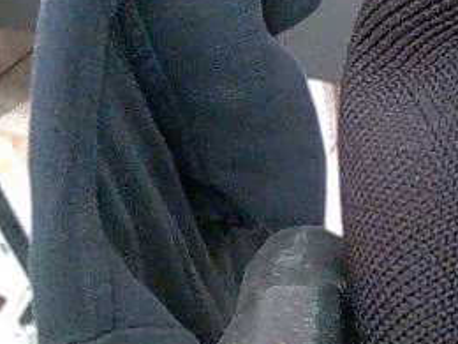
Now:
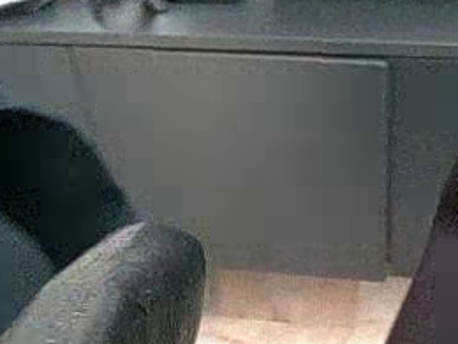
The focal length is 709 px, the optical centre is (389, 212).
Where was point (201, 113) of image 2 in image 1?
out of view
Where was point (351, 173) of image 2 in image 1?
out of view
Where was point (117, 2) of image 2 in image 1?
out of view
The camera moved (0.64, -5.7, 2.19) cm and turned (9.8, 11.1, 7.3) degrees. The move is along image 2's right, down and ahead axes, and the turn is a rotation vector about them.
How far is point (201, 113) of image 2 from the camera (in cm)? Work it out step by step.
Same point in image 1: out of view, so can't triangulate
Estimated depth ≈ 81.8 cm
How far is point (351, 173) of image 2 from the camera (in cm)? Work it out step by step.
Same point in image 1: out of view, so can't triangulate
Estimated depth ≈ 83.3 cm
